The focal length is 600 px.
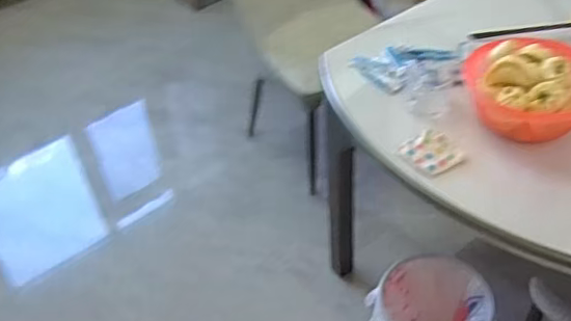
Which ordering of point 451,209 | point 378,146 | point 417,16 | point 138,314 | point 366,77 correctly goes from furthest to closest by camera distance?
1. point 138,314
2. point 417,16
3. point 366,77
4. point 378,146
5. point 451,209

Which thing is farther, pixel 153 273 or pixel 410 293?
pixel 153 273

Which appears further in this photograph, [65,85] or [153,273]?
[65,85]

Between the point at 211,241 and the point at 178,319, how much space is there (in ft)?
1.09

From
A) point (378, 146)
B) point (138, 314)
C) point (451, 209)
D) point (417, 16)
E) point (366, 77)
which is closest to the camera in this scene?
point (451, 209)

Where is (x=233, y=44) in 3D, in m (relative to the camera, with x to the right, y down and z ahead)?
(-0.229, -0.513, 2.674)

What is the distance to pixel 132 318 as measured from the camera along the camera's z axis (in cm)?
159.3

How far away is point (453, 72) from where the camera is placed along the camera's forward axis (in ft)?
3.69

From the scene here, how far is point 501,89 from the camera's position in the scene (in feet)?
3.40

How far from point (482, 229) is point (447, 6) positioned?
0.67m

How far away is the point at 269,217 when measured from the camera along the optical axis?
1993 mm

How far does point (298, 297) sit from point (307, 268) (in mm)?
106

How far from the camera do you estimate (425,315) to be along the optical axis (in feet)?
4.83

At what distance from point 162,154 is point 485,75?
1.99 meters

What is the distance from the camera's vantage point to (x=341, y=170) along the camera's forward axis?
1.44 metres

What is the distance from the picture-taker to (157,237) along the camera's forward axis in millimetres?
1843

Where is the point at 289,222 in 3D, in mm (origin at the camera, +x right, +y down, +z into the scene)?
(13, 202, 1950)

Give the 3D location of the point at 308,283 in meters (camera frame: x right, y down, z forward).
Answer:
(0.067, 0.343, 1.686)

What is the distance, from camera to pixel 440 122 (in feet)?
3.66

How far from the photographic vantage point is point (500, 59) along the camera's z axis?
1.07 meters

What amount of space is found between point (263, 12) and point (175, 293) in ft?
2.81

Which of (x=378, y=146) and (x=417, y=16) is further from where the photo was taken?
(x=417, y=16)

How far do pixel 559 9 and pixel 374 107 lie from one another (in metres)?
0.55
